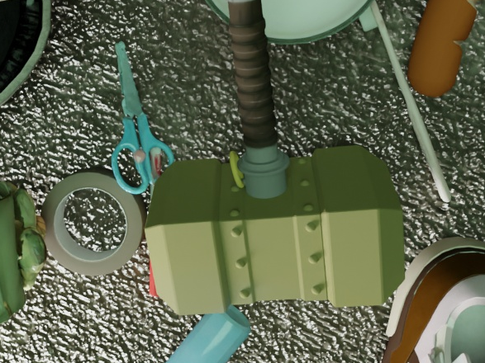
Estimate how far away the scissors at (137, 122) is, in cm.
66.6
